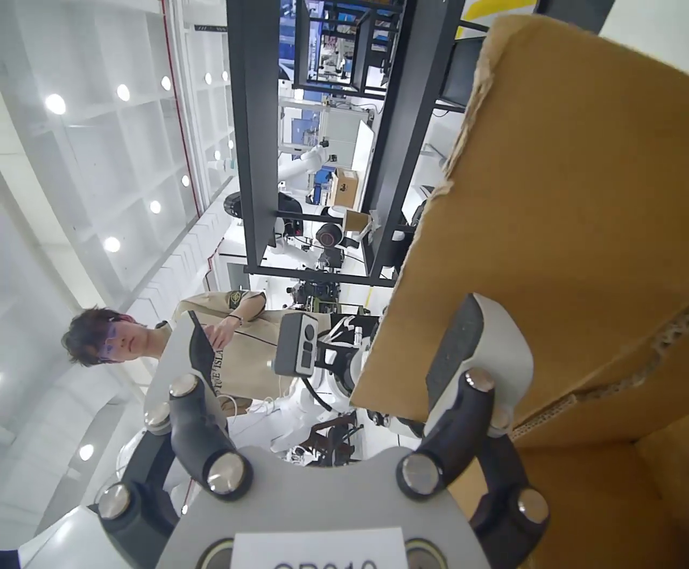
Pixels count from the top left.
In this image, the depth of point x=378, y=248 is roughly 25.9 in.
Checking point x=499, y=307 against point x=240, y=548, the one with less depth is point x=240, y=548.
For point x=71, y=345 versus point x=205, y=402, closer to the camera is point x=205, y=402.
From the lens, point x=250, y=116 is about 18.8 in away.
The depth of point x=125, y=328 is 30.8 in.
